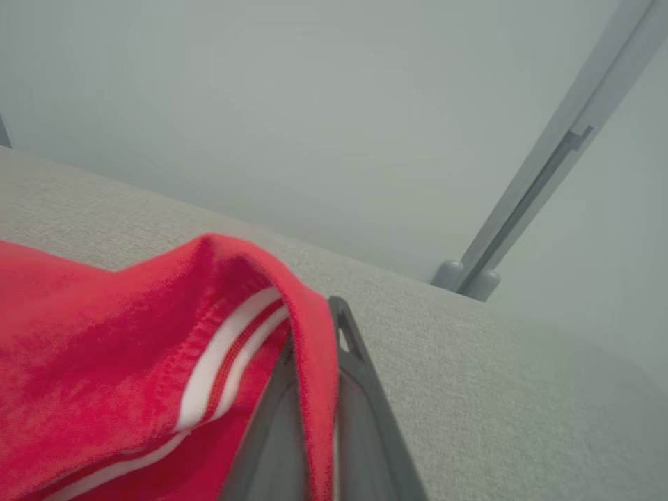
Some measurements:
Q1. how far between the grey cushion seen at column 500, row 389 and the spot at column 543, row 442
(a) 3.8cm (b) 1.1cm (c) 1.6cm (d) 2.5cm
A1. a

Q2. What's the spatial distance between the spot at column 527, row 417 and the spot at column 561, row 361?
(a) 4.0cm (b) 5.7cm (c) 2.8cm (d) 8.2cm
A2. d

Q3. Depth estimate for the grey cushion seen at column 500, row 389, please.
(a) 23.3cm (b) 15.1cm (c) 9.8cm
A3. a

